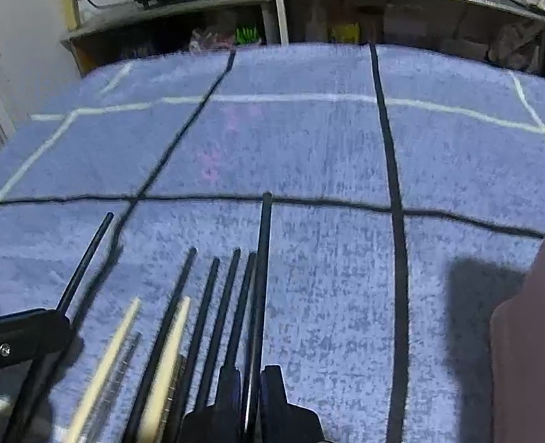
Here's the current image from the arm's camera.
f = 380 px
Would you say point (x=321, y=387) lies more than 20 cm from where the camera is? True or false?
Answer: False
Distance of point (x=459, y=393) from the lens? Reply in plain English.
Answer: In camera coordinates, point (x=459, y=393) has a depth of 13.3 cm.
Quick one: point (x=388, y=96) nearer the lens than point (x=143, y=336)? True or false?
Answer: False
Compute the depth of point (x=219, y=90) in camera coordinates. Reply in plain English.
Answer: The range from the camera to point (x=219, y=90) is 36.5 cm.
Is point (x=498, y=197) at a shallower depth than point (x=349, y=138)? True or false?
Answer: True
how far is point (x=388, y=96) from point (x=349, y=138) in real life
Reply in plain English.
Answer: The distance of point (x=349, y=138) from point (x=388, y=96) is about 9.1 cm.
